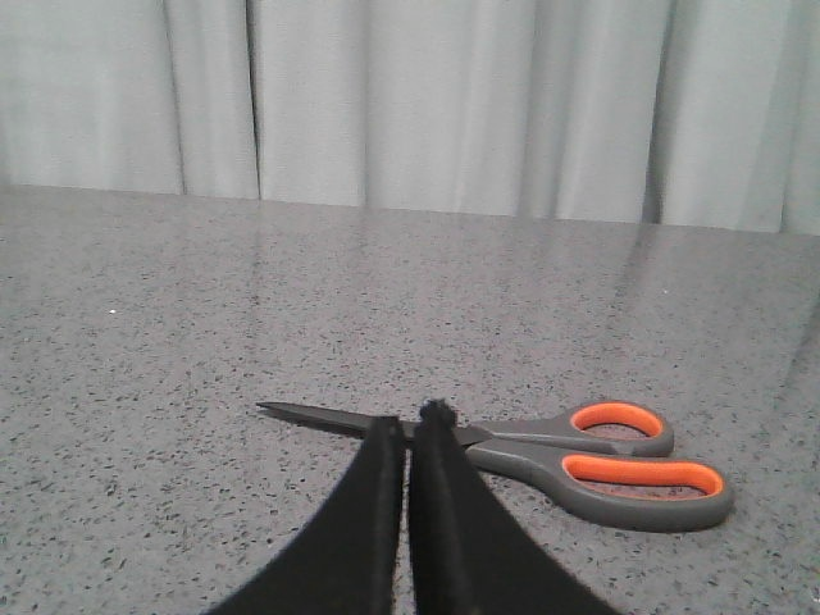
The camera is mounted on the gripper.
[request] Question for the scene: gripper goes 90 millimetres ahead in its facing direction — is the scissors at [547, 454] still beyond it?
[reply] yes
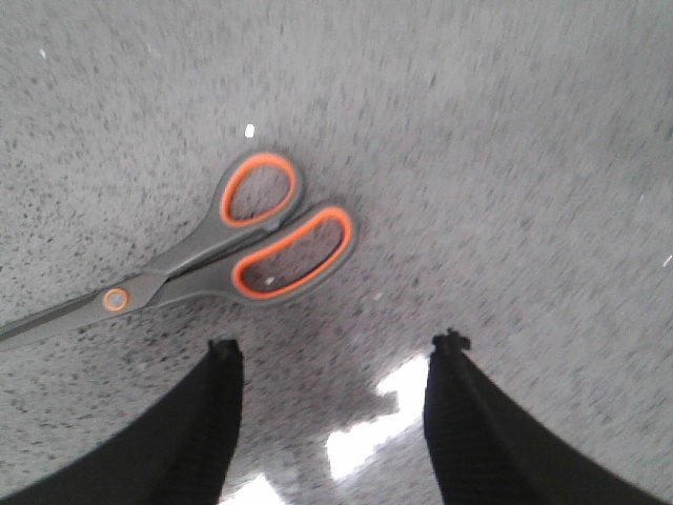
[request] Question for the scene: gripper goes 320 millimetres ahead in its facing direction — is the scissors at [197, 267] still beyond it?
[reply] no
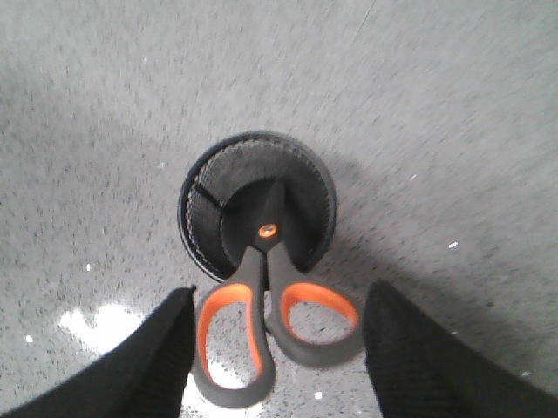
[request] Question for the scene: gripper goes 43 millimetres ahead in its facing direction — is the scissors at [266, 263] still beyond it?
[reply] yes
